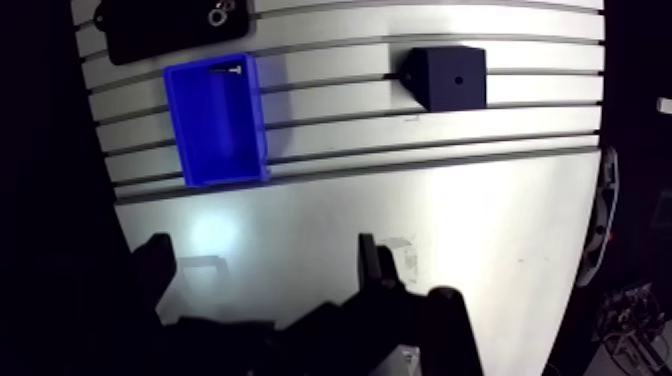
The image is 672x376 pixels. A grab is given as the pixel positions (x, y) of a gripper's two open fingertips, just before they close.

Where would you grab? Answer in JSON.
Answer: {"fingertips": [[239, 102], [268, 81]]}

